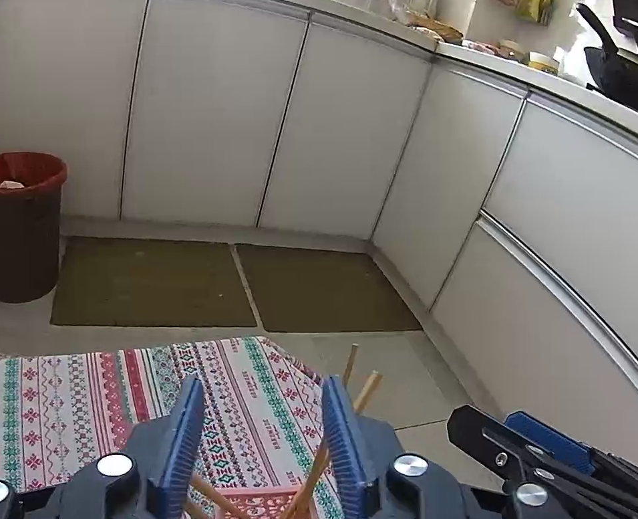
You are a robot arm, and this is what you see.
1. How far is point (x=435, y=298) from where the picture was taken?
about 43.5 inches
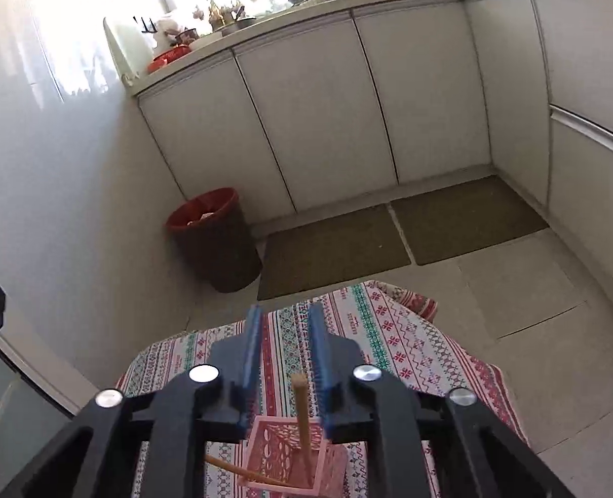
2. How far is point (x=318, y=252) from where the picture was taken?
about 43.1 inches
